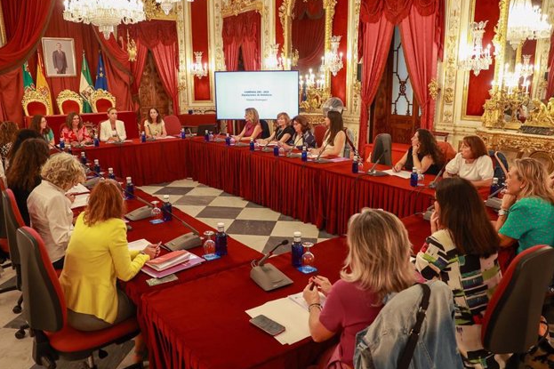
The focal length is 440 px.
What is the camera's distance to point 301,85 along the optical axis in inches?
344

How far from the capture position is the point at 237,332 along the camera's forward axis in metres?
1.63

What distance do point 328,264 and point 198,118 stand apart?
8301mm

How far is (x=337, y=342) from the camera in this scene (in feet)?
5.59

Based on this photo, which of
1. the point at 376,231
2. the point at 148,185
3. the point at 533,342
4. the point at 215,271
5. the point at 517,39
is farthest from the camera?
the point at 148,185

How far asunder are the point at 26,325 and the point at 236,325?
1.88m

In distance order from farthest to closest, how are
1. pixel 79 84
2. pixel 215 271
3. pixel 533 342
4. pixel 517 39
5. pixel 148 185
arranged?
pixel 79 84, pixel 148 185, pixel 517 39, pixel 215 271, pixel 533 342

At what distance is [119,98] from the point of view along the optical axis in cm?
991

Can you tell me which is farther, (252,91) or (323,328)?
(252,91)

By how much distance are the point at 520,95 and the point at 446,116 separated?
1015mm

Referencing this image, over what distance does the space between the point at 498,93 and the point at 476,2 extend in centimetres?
120

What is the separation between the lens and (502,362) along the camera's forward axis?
1.80 metres

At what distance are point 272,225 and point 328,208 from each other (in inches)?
27.6

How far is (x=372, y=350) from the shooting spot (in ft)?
3.80

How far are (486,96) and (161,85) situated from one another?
7439 mm

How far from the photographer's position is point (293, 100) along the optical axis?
7.90 metres

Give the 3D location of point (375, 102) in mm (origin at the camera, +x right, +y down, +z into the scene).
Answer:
(1728, -1430, 7682)

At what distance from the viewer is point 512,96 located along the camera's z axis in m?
5.36

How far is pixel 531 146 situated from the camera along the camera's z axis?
5119 millimetres

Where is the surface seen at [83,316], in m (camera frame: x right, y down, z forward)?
(-0.87, 0.59, 1.96)

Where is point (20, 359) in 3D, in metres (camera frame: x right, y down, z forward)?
(-1.50, 1.02, 2.54)

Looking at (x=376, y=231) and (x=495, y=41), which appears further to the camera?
(x=495, y=41)
